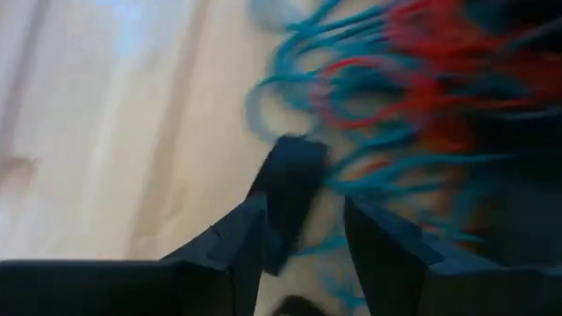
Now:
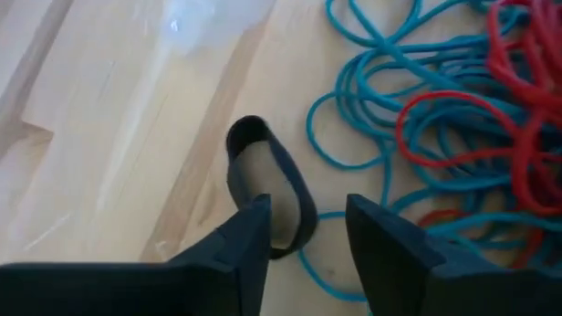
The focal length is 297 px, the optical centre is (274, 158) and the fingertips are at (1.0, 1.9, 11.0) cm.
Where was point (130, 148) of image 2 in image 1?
[104, 158]
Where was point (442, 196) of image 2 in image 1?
[373, 151]
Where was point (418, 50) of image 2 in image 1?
[335, 27]
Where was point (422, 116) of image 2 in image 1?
[344, 84]
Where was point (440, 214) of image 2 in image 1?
[373, 167]
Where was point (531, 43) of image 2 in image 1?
[433, 2]
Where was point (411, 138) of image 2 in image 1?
[337, 105]
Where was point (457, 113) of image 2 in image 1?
[371, 76]
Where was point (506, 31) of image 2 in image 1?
out of view
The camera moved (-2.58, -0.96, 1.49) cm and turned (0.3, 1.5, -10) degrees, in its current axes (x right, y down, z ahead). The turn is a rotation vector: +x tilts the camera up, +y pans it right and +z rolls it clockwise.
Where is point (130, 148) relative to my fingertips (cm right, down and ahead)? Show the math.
Same point in image 1: (104, 158)
Lens distortion: small
With the camera's turn undone = (104, 158) rotated by (-0.3, -1.5, 10) degrees = (96, 129)
Shift in x = 96 - 130 = -34 px
Pixels from centre = 96 - 274 = -178 px
Depth = (focal length * move right - pixels from centre * move ahead) / shift = (297 * (-2.58) - (-178) * 1.49) / (-34) = (-766.26 - (-265.22)) / (-34) = -501.04 / (-34) = 14.7 cm
Right of the camera = (x - centre x) * depth / focal length = (130 - 274) * 14.7 / 297 = -7.1 cm
Down from the camera = (y - centre y) * depth / focal length = (148 - 158) * 14.7 / 297 = -0.5 cm
From the fingertips = (right, down, depth) - fingertips = (-7.1, -0.5, 14.7) - (1.0, 1.9, 11.0) = (-8.1, -2.4, 3.7) cm
Between the fingers? no
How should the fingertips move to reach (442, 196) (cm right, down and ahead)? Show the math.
Same point in image 1: (373, 151)
Lens distortion: small
With the camera's turn undone = (373, 151) rotated by (-0.3, -1.5, 10) degrees = (364, 169)
Shift in x = 364 - 442 = -78 px
Pixels from centre = 364 - 274 = 90 px
Depth = (focal length * move right - pixels from centre * move ahead) / shift = (297 * (-2.58) - 90 * 1.49) / (-78) = (-766.26 - 134.1) / (-78) = -900.36 / (-78) = 11.5 cm
Right of the camera = (x - centre x) * depth / focal length = (442 - 274) * 11.5 / 297 = 6.5 cm
Down from the camera = (y - centre y) * depth / focal length = (196 - 158) * 11.5 / 297 = 1.5 cm
From the fingertips = (right, down, depth) - fingertips = (6.5, 1.5, 11.5) - (1.0, 1.9, 11.0) = (5.5, -0.4, 0.5) cm
Between the fingers? no
